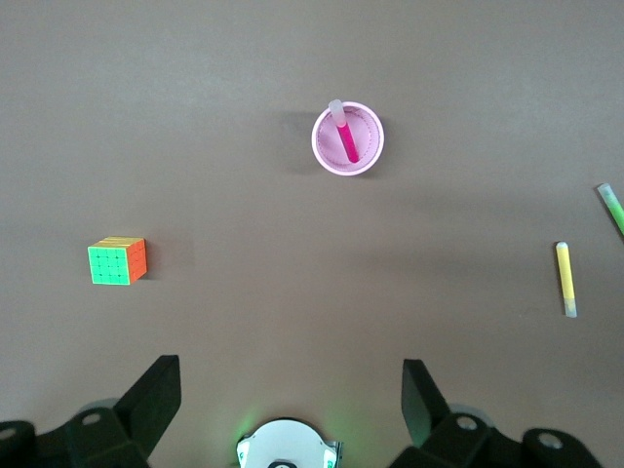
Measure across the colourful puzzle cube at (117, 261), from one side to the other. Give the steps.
Real span ≈ 7.6 cm
Edge pixels: (117, 237), (117, 284)
Span in pixels = 284 - 237 = 47 px
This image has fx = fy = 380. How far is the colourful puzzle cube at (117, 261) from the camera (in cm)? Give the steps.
Distance from the camera = focal length × real span / span in pixels = 380 × 7.6 / 47 = 61.4 cm
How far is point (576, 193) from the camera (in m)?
0.574
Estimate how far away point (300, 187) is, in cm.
58.5
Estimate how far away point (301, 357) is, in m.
0.664
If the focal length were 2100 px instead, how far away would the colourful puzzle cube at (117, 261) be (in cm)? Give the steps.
Distance from the camera = focal length × real span / span in pixels = 2100 × 7.6 / 47 = 339.6 cm
